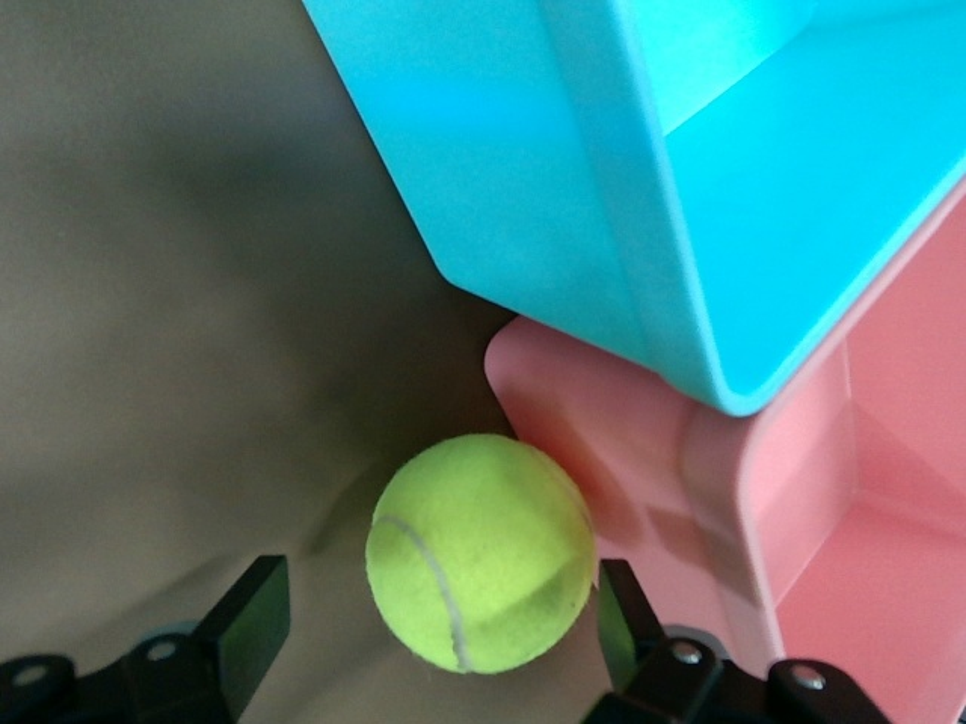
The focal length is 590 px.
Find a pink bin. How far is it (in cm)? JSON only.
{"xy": [796, 528], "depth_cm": 37.7}
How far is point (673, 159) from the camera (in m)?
0.217
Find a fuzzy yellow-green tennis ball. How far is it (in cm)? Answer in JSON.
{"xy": [480, 557], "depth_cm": 14.6}
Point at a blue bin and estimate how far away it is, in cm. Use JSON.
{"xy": [759, 177], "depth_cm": 18.2}
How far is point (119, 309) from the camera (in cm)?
13.2
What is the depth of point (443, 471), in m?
0.158
